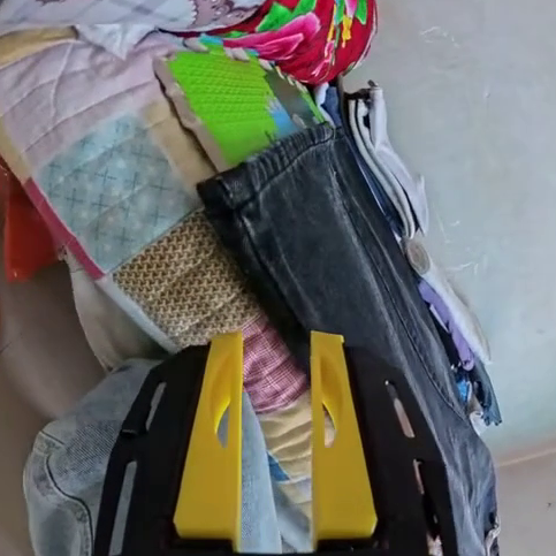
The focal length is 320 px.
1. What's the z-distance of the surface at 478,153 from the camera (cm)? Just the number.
112.0
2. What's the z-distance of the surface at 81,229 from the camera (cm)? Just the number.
23.1
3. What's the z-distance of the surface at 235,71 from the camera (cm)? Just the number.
34.3
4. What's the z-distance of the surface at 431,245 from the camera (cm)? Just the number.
137.5
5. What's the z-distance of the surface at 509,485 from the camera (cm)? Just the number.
167.9
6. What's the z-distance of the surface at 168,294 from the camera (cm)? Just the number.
26.4
